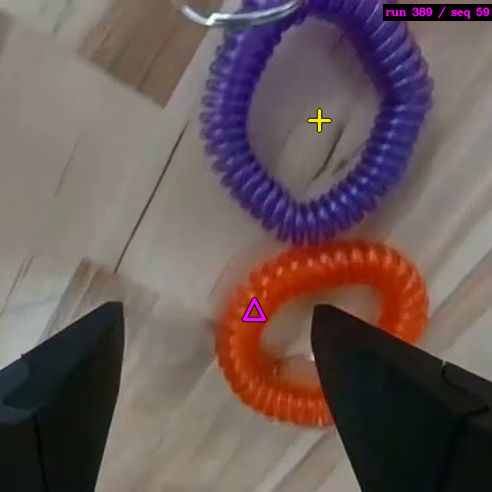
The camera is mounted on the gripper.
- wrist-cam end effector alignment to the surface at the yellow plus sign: right: 1.7 centimeters and up: 4.9 centimeters
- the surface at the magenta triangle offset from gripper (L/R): right: 0.6 centimeters
